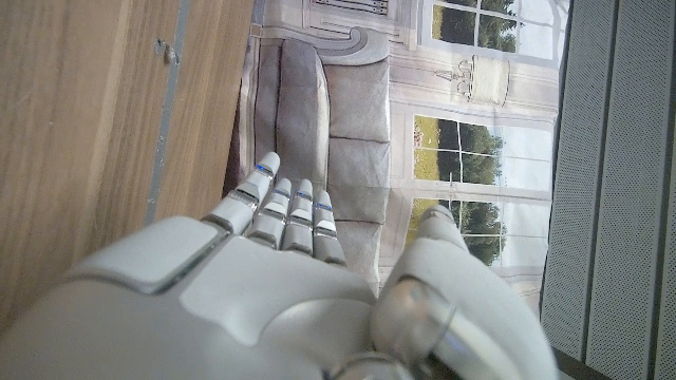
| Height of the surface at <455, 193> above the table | 0.535 m |
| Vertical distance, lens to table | 0.145 m |
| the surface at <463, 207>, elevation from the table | 0.561 m |
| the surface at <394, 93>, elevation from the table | 0.353 m |
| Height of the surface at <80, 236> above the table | 0.000 m |
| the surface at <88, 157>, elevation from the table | 0.000 m |
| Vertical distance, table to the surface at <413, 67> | 0.393 m |
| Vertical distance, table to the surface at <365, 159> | 0.300 m |
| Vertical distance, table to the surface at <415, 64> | 0.399 m |
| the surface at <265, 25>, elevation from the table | 0.033 m |
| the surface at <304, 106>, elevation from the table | 0.146 m |
